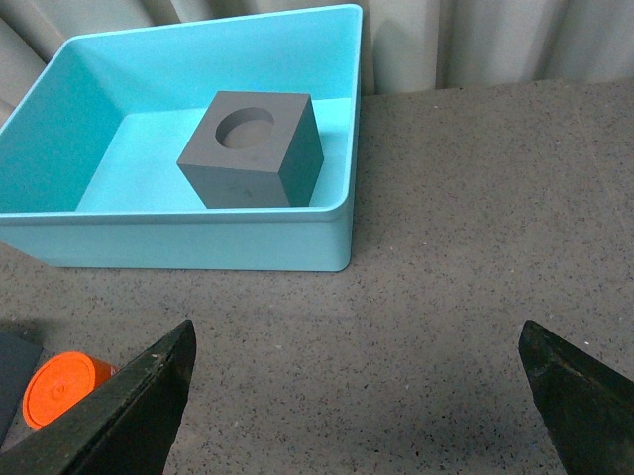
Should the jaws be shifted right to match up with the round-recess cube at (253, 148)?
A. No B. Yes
A.
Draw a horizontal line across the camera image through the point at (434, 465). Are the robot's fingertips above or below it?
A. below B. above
B.
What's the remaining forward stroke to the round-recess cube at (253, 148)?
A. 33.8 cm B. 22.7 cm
B.
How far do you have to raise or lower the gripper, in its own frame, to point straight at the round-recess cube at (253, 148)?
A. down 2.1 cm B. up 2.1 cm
A.
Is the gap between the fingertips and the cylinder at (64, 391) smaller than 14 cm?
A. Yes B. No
B.
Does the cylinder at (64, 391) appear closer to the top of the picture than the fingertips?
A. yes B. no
B.
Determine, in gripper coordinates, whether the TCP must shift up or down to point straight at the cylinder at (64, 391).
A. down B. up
A.
